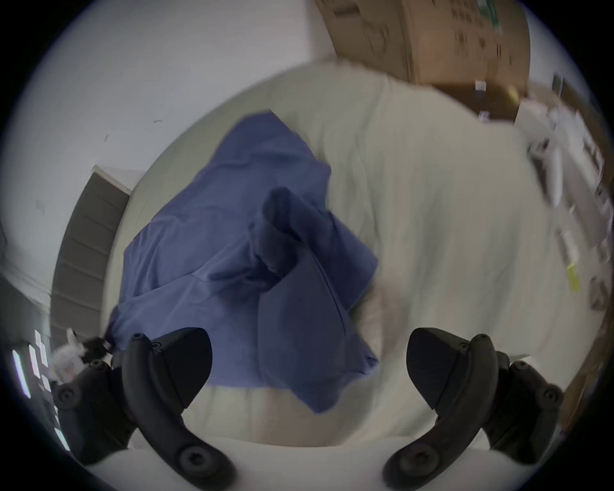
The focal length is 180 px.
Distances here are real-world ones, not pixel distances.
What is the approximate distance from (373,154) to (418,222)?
96 mm

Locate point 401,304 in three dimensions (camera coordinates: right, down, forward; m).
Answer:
(0.072, 0.044, 0.122)

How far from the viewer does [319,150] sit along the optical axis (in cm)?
21.1

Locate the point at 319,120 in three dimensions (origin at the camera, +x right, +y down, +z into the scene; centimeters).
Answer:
(2.0, -19.7, 24.0)

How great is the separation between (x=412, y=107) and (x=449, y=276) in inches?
10.20

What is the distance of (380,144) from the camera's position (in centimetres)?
18.5

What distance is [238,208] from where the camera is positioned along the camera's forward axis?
0.719ft

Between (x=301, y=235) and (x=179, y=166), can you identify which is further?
(x=179, y=166)

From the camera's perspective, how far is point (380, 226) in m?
0.150

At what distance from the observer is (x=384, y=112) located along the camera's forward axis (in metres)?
0.206

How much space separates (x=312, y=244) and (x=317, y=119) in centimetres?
21.7

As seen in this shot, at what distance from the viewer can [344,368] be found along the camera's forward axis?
0.361 ft

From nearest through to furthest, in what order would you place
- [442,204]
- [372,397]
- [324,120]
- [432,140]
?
[372,397] < [442,204] < [432,140] < [324,120]

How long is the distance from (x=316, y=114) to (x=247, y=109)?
0.823 ft

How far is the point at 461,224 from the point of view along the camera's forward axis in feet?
0.405

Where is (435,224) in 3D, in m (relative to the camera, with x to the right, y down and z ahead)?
(0.112, -0.019, 0.133)

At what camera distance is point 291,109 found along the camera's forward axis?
11.27 inches

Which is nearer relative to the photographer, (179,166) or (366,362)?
(366,362)

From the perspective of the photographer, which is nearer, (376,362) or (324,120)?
(376,362)

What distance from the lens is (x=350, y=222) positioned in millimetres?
161

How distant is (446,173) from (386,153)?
0.071 meters

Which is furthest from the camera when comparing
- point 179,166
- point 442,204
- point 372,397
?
point 179,166

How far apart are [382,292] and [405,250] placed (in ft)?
0.129
